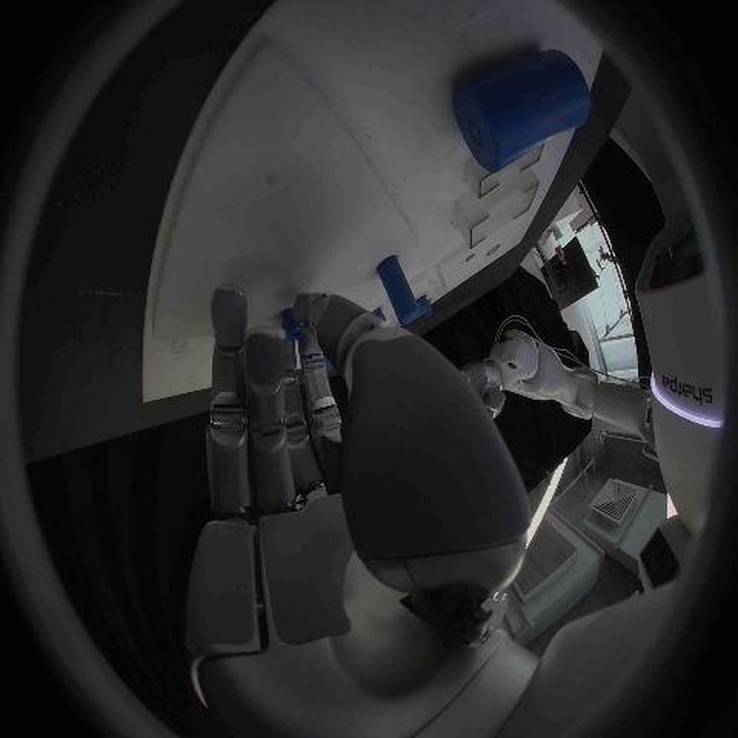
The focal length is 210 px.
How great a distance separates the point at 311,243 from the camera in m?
0.09

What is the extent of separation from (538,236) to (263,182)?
516 mm

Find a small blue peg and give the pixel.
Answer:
[294, 326]

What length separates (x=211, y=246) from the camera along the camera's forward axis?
0.184ft

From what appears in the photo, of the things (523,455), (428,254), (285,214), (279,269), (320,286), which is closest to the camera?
(285,214)

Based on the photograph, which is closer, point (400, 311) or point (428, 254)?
point (400, 311)

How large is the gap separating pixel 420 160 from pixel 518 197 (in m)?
0.10

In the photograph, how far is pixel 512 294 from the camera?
112.6 cm

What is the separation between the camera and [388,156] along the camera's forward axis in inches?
2.90

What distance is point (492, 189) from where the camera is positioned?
10.3 centimetres

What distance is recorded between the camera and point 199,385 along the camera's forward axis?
16.3cm

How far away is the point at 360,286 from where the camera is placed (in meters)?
0.15

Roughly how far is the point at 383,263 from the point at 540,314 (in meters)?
1.61

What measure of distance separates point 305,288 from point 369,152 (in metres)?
0.07

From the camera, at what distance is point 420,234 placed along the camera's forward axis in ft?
0.48

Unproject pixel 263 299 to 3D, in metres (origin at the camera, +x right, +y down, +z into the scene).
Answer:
(-0.053, -0.030, 0.101)

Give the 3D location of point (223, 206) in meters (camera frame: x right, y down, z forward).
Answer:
(-0.043, -0.040, 0.048)

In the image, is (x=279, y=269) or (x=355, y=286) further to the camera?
(x=355, y=286)
